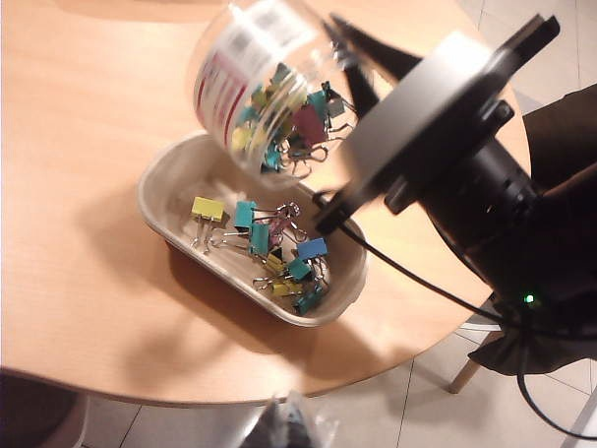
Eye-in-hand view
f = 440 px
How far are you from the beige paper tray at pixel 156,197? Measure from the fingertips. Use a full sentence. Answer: The beige paper tray at pixel 156,197 sits 291 mm from the gripper's fingertips.
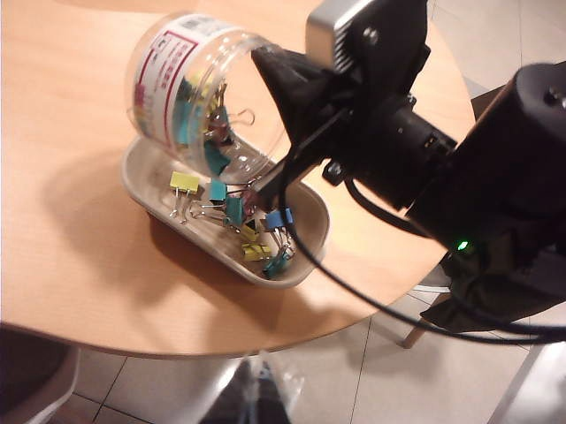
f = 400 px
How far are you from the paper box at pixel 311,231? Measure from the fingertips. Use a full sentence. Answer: The paper box at pixel 311,231 sits 288 mm from the gripper's fingertips.
